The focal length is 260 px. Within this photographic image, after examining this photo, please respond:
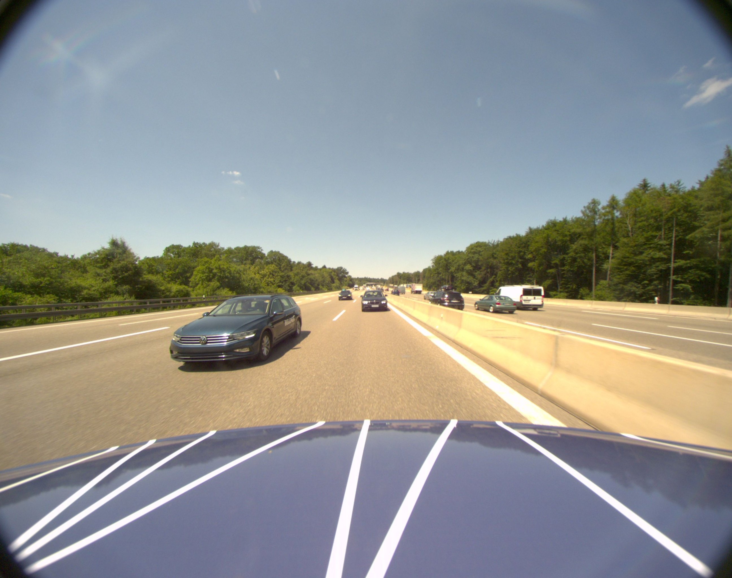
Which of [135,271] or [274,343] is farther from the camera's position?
[135,271]

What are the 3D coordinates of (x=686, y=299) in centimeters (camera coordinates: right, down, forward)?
(5358, 124, 4314)

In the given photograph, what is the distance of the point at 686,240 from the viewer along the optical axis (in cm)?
4438

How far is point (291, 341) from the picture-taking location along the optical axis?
8431mm

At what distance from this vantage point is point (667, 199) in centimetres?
4373

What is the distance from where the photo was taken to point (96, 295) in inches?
938

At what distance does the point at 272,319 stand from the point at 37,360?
6459mm

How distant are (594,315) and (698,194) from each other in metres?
39.8

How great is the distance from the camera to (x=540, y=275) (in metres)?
76.2

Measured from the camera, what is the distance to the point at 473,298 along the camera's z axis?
17.4 m

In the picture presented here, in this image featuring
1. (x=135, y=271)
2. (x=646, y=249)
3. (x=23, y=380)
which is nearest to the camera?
(x=23, y=380)

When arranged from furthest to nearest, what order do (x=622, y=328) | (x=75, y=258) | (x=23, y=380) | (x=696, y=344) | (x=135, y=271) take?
(x=75, y=258) > (x=135, y=271) > (x=622, y=328) > (x=696, y=344) > (x=23, y=380)

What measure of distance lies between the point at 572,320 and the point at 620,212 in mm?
55790

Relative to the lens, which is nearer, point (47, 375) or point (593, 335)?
point (47, 375)

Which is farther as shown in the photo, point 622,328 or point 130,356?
point 622,328

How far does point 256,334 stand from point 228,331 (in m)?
0.55

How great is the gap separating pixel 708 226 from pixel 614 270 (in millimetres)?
12498

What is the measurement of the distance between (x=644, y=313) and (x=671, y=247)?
125 feet

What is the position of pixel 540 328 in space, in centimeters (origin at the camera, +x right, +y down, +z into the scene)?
(827, 175, 1231)

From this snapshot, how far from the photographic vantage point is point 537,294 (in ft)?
66.1

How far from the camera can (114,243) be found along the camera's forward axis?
2678 cm

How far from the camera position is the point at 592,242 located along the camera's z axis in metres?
57.7

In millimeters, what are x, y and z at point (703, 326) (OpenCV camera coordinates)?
(18613, 1913, 14228)
